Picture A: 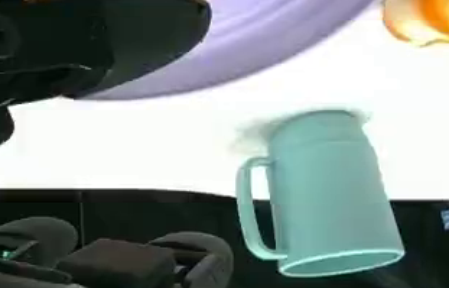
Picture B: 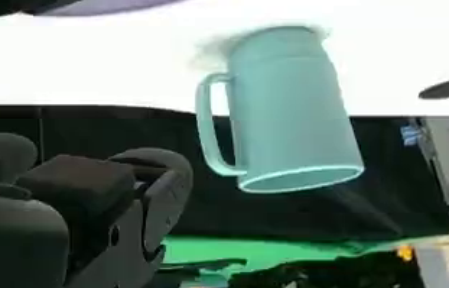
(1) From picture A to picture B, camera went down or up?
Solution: down
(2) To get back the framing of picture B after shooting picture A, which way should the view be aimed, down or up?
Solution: down
